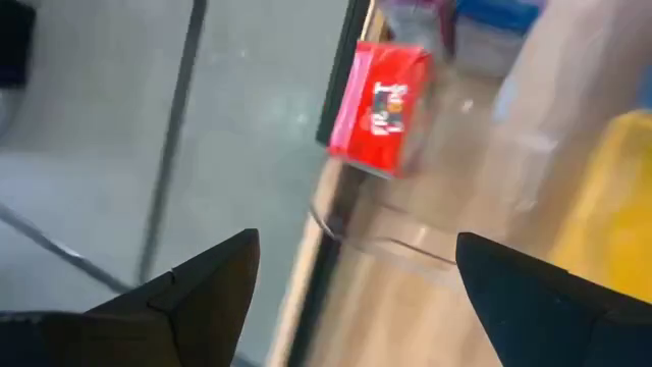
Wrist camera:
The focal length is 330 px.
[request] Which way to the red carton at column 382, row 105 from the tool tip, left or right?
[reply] Right
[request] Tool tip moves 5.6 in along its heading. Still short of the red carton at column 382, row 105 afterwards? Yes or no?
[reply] No
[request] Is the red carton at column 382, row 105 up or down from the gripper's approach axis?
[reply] Up
